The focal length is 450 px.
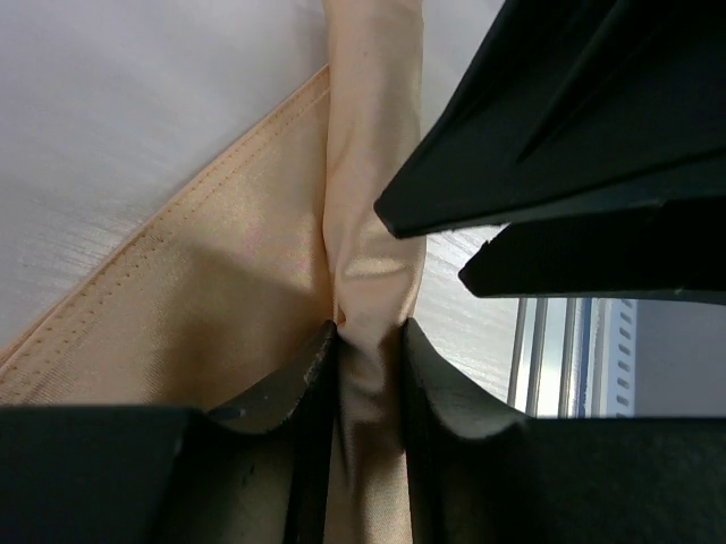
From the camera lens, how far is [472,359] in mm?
200

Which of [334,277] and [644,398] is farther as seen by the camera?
[644,398]

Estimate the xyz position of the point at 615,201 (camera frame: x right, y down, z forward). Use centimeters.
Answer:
(4.4, -1.3, 8.0)

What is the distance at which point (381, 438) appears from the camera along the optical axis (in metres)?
0.13

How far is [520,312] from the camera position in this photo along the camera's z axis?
0.745 ft

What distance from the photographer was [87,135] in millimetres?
114

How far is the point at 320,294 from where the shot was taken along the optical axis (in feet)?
0.50

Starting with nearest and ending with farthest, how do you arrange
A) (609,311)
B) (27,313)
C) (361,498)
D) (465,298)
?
1. (27,313)
2. (361,498)
3. (465,298)
4. (609,311)

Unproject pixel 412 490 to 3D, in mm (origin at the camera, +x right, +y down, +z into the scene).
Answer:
(10, 52, 107)

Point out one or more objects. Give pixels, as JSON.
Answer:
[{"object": "cloth", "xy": [372, 215]}]

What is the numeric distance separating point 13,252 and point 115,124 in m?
0.04

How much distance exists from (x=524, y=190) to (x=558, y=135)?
0.040ft

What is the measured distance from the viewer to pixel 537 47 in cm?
9.4

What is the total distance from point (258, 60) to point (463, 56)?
0.392 ft

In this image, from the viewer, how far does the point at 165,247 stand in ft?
0.40

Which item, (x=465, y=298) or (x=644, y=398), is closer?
(x=465, y=298)

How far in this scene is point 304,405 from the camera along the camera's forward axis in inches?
3.27

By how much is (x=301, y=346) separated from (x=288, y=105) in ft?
0.27
